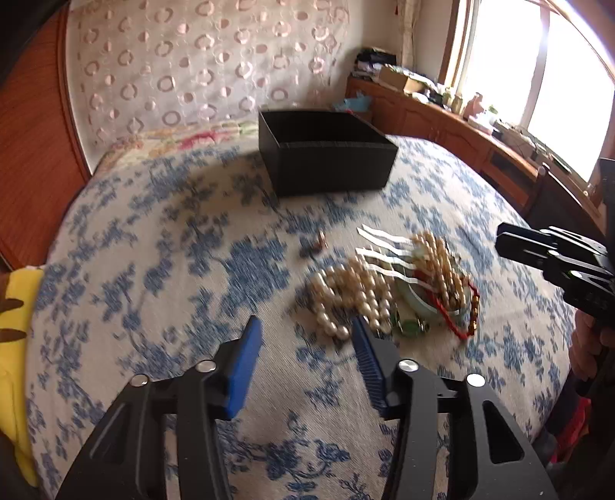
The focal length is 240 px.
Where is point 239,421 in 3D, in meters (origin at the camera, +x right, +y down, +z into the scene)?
(-0.037, 0.086, 0.103)

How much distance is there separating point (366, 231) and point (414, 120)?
1.612 metres

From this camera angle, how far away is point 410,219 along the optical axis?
0.228 m

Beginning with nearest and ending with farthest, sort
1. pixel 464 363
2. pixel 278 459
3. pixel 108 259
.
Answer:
1. pixel 278 459
2. pixel 464 363
3. pixel 108 259

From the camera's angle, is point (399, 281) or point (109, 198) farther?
point (109, 198)

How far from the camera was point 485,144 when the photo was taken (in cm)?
90.2

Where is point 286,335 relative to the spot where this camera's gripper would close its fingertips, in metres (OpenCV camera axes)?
(-0.013, 0.010, 0.010)

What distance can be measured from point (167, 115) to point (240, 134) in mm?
1072

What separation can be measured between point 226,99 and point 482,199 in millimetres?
2008

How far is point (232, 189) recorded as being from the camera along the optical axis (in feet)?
0.754

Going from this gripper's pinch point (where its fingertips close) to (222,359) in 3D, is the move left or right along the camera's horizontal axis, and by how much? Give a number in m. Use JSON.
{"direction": "left", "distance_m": 0.032}

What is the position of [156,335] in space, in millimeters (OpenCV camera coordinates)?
(-99, 48, 127)

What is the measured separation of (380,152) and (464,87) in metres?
2.078

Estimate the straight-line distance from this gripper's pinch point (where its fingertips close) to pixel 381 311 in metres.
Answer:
0.053

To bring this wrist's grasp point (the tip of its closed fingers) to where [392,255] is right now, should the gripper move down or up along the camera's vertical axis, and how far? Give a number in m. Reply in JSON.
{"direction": "up", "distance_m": 0.040}

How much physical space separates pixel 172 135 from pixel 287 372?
4.438ft

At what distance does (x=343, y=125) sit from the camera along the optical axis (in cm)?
29.3

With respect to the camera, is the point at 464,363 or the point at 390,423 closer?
the point at 390,423

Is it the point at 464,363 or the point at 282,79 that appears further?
the point at 282,79

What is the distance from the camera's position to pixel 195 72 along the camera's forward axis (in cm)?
124.2

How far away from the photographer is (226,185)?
9.20 inches

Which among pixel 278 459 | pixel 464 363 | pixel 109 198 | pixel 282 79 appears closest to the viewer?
pixel 278 459

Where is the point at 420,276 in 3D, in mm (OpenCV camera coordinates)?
(87, 11, 166)

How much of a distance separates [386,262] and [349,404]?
107mm

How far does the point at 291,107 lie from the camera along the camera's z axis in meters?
1.785

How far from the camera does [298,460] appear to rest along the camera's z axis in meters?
0.092

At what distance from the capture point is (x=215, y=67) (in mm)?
1285
